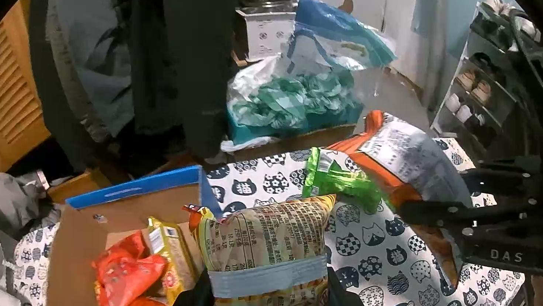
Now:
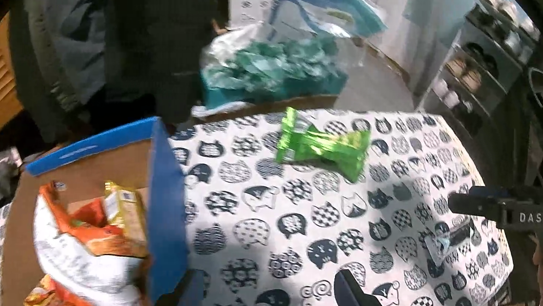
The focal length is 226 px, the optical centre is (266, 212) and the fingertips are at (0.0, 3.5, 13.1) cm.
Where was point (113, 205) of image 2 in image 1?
[158, 240]
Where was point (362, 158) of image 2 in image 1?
[380, 190]
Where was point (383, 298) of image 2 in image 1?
out of view
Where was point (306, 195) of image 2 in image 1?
[331, 228]
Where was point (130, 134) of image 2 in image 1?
[175, 179]
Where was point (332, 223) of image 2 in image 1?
[354, 251]
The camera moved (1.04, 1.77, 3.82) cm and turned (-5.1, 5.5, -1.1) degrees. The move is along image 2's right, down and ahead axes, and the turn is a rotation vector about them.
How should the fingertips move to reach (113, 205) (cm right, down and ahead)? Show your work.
Same point in image 1: (158, 240)
Lens distortion: too large to triangulate
Depth ≈ 21.6 cm
Right of the camera ≈ -17.6 cm
Down from the camera ≈ -0.8 cm
From the fingertips = (right, down, depth) - fingertips = (-17.6, -0.8, 21.6) - (0.0, 3.5, 13.1) = (-17.6, -4.3, 8.5) cm
Would the fingertips close on that exact spot? no
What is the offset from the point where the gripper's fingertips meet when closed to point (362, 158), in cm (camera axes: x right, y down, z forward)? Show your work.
Same point in image 1: (380, 190)
Lens distortion: too large to triangulate
Depth ≈ 31.0 cm
Right of the camera ≈ 14.3 cm
Down from the camera ≈ -8.0 cm
From the fingertips = (right, down, depth) - fingertips = (14.3, -8.0, 31.0) - (0.0, 3.5, 13.1) = (14.3, -11.5, 17.9) cm
Would the fingertips close on that exact spot? no
